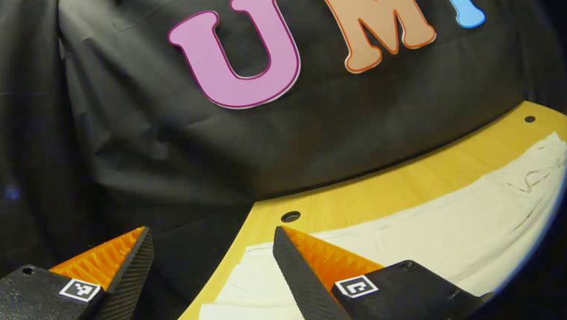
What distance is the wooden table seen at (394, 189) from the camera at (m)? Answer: 0.574
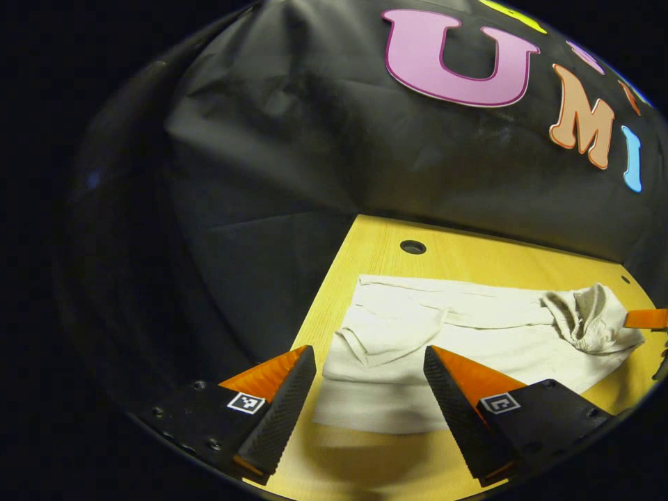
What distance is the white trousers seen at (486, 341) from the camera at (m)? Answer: 0.198
